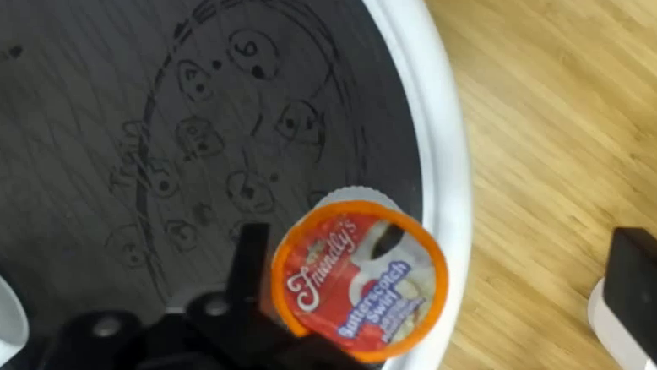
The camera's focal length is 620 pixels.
**Question:** Note to self: check how much farther the point at x=534, y=95 is from the camera than the point at x=157, y=336.
**Answer:** 0.277 m

**Question:** what is distance of the point at x=613, y=286 to the camera
**Answer:** 0.158 m

**Question:** Which of these two is further from the camera: the point at x=652, y=201, the point at x=174, y=84?
**Answer:** the point at x=652, y=201

**Question:** Which of the point at x=89, y=248 or the point at x=641, y=144 is the shorter distance from the camera?
**Answer:** the point at x=89, y=248

**Question:** Not the pixel distance, the real one: how far is the point at x=534, y=95 from the point at x=89, y=248?
**Answer:** 0.286 m

